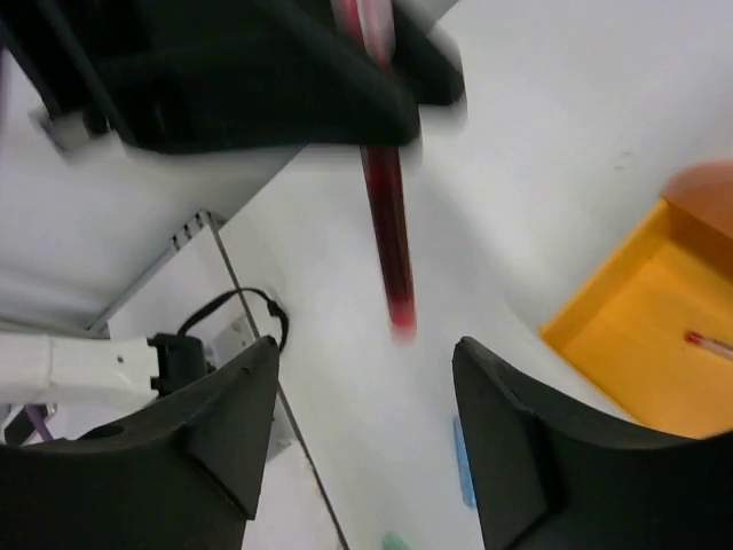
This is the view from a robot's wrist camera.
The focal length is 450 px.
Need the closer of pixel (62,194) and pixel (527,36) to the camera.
That would be pixel (527,36).
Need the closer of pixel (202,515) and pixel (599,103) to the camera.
That would be pixel (202,515).
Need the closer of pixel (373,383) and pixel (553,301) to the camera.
That would be pixel (553,301).
